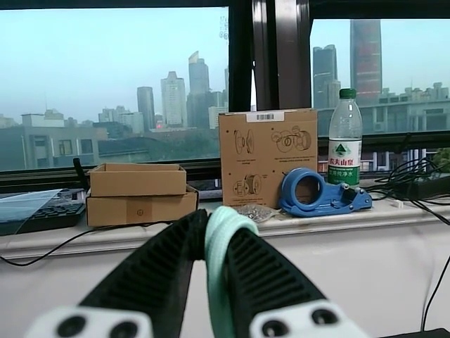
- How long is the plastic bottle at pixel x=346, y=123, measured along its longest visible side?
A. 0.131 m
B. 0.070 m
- A
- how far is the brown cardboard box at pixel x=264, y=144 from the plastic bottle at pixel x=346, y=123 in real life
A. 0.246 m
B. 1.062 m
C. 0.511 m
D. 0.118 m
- D
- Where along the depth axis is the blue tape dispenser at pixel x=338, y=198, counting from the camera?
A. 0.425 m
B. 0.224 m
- A
